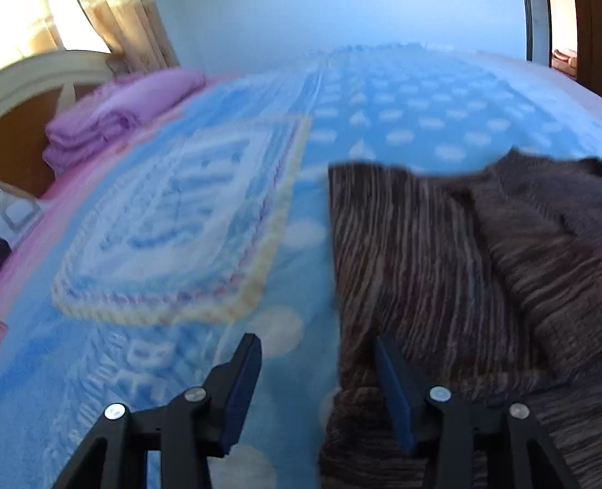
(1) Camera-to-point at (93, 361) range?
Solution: It's 5.5 inches away.
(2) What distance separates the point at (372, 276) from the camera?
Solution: Around 5.5 inches.
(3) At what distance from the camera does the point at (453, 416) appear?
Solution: 2.2 inches from the camera.
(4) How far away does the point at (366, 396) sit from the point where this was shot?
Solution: Looks like 3.8 inches.
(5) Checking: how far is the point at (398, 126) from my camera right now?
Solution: I'd estimate 11.0 inches.
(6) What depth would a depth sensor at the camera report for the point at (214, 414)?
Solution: Looks like 2.6 inches.
